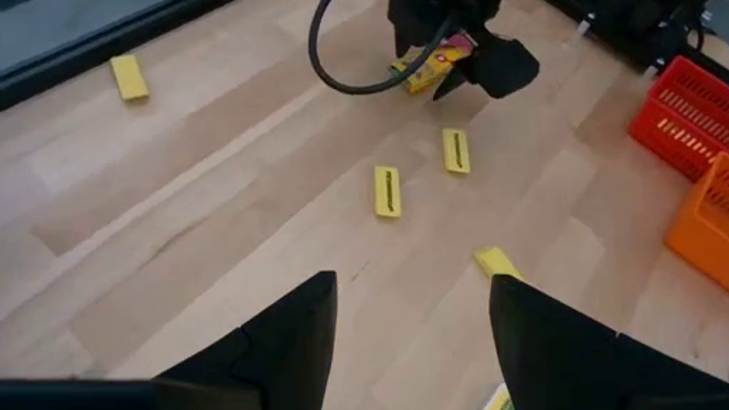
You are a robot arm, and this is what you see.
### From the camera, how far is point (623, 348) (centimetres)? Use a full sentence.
The distance between the lens and point (623, 348) is 6.8 centimeters.

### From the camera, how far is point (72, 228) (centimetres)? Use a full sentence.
The distance between the lens and point (72, 228) is 35.4 centimeters.

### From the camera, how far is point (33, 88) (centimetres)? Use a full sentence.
The distance between the lens and point (33, 88) is 40.4 centimeters.

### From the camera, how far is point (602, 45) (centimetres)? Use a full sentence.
The distance between the lens and point (602, 45) is 63.0 centimeters.

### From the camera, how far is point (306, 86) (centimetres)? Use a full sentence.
The distance between the lens and point (306, 86) is 47.8 centimeters.

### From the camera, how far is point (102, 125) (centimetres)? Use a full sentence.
The distance between the lens and point (102, 125) is 40.6 centimeters.

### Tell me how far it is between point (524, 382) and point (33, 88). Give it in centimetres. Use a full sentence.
From point (524, 382) to point (33, 88) it is 47.3 centimeters.

